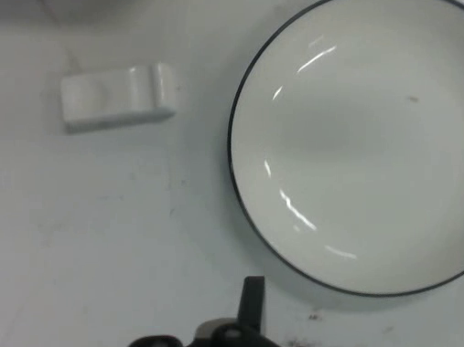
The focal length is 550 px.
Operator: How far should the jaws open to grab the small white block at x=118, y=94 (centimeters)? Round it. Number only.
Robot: 4
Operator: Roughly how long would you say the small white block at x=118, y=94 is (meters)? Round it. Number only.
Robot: 0.07
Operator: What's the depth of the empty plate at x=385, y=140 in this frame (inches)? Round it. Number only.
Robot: 14
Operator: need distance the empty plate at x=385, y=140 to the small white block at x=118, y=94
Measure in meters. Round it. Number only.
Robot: 0.17
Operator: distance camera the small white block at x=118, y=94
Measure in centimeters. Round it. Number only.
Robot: 36
